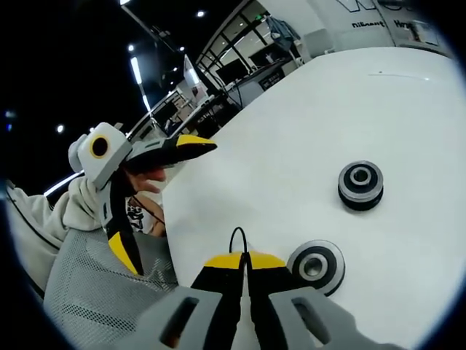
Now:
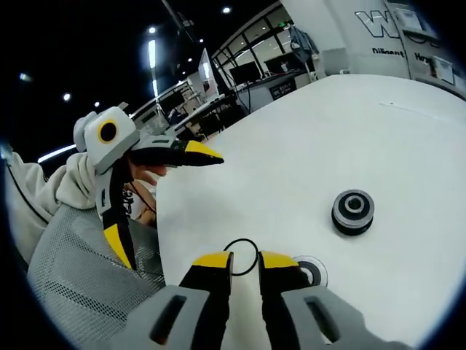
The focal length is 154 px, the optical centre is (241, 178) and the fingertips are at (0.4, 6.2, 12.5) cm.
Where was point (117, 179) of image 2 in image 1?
[117, 190]
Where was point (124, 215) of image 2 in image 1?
[126, 223]
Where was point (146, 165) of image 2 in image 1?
[144, 173]
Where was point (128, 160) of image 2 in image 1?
[125, 171]
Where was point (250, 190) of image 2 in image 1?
[251, 181]
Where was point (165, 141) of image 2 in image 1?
[157, 142]
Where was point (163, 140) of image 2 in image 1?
[155, 142]
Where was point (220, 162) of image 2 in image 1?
[214, 148]
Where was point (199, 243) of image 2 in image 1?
[208, 244]
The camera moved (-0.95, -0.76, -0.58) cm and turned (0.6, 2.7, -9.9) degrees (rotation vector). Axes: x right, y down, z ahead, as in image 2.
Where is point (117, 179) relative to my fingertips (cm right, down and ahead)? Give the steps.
Same point in image 1: (117, 190)
Lens distortion: too large to triangulate
Depth ≈ 15.4 cm
Right of the camera ≈ -16.2 cm
Down from the camera ≈ 0.0 cm
From the fingertips = (right, down, depth) - fingertips = (-16.2, 0.0, 15.4) - (0.4, 6.2, 12.5) = (-16.6, -6.2, 2.9) cm
Is that point where the fingertips would close? no
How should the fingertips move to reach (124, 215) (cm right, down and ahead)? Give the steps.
Same point in image 1: (126, 223)
Lens distortion: too large to triangulate
Depth ≈ 13.3 cm
Right of the camera ≈ -13.2 cm
Down from the camera ≈ 4.1 cm
From the fingertips = (right, down, depth) - fingertips = (-13.2, 4.1, 13.3) - (0.4, 6.2, 12.5) = (-13.6, -2.1, 0.8) cm
Is that point where the fingertips would close? no
